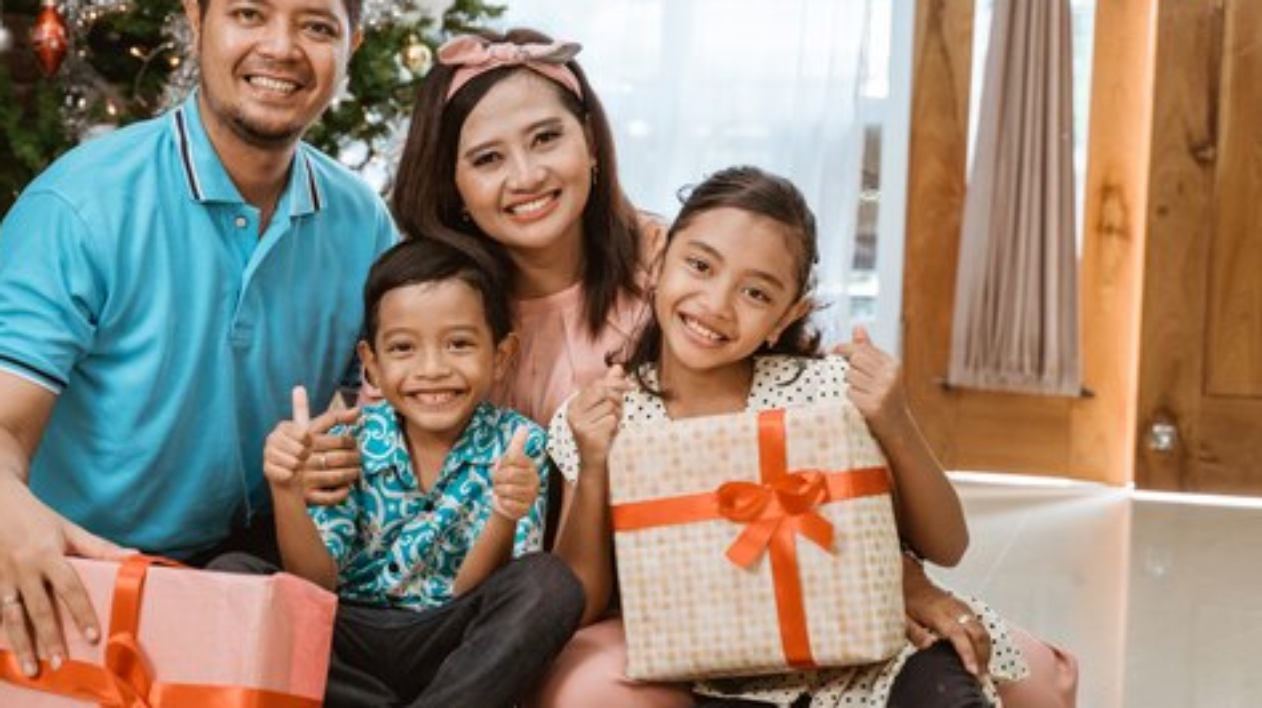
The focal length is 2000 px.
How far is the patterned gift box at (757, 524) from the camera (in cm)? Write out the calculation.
Opposite edges: (612, 540), (899, 540)
Actual span ≈ 30.7 cm
Span in pixels = 899 − 612 = 287 px
Depth = focal length × actual span ÷ span in pixels = 2000 × 30.7 ÷ 287 = 213.9 cm
